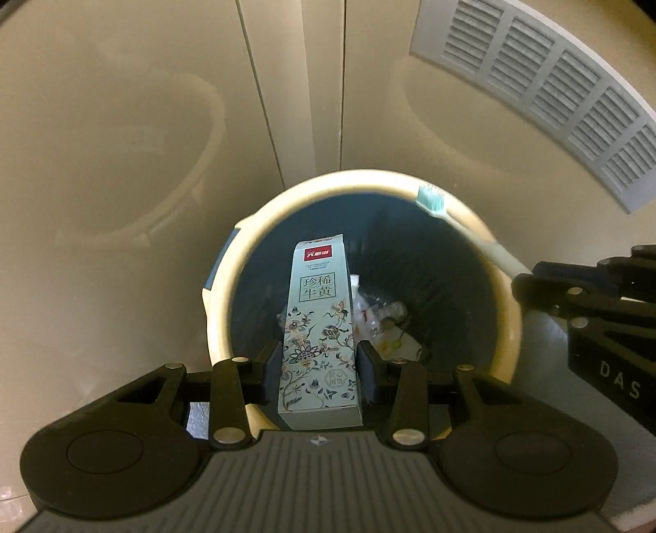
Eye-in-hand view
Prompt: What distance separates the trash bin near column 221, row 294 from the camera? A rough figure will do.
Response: Around 10 in

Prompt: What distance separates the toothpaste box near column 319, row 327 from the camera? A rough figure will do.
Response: Around 7 in

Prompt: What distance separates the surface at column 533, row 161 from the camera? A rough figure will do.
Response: Around 8 in

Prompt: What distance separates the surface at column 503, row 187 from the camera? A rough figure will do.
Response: Around 10 in

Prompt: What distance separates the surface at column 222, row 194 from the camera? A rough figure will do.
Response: Around 11 in

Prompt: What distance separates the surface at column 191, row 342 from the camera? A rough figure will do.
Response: Around 16 in

